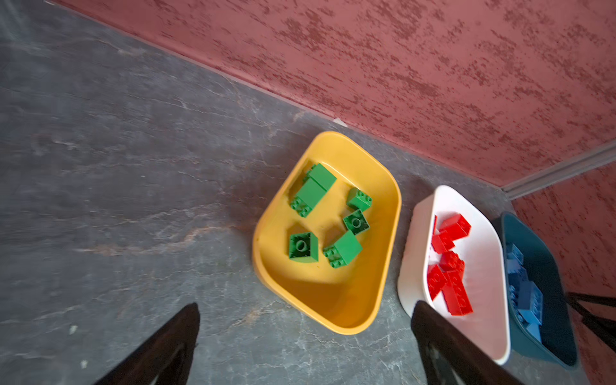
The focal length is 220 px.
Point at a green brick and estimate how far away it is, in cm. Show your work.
Position in the image: (302, 242)
Endpoints: (289, 248), (318, 246)
Span in the image = √((318 - 289)² + (248 - 246)²) = 29 px
True span ≈ 3.9 cm
Distance = focal length × true span / span in the image = 220 × 3.9 / 29 = 29.6 cm
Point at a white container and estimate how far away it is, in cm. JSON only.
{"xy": [484, 326], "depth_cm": 33.8}
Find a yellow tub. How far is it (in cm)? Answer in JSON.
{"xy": [338, 295], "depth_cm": 29.5}
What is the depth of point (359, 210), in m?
0.34
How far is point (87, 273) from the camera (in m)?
0.21
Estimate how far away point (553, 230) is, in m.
0.60
